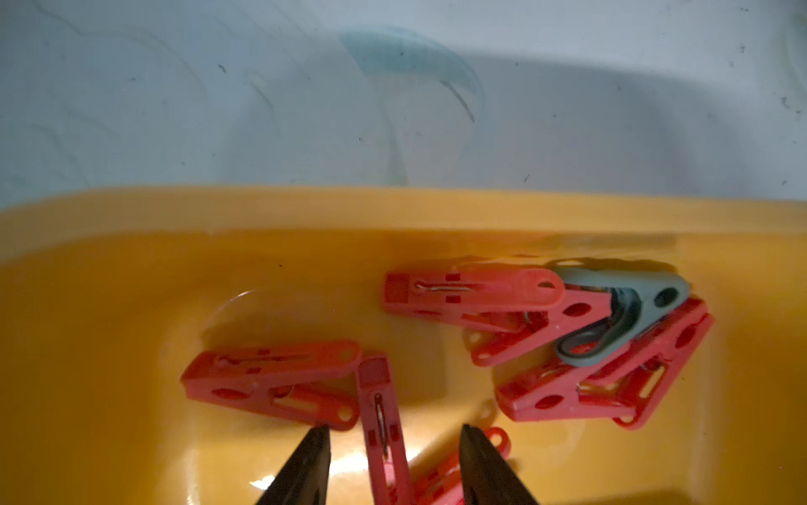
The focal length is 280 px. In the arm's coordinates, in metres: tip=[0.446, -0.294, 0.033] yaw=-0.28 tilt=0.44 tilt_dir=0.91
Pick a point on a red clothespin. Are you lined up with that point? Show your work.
Red clothespin: pixel (374, 374)
Where the gripper would land: (392, 418)
Offset right in the picture ≈ -0.006 m
Offset up in the picture ≈ 0.014 m
Picture right, in the arm's axes = (cos(yaw), sin(yaw)) = (cos(-0.28), sin(-0.28)) = (0.961, -0.276)
Picture up, in the arm's axes = (-sin(yaw), cos(yaw)) = (0.276, 0.961)
Move = offset right × picture right + offset up × picture up = -0.006 × (0.961, -0.276) + 0.014 × (0.276, 0.961) = (-0.002, 0.015) m
Target = tip + move = (0.446, -0.294) + (-0.002, 0.015) = (0.444, -0.279) m
Length of the move = √((-0.002)² + 0.015²) = 0.015 m
Lined up (within 0.02 m)? 0.015 < 0.02, so yes
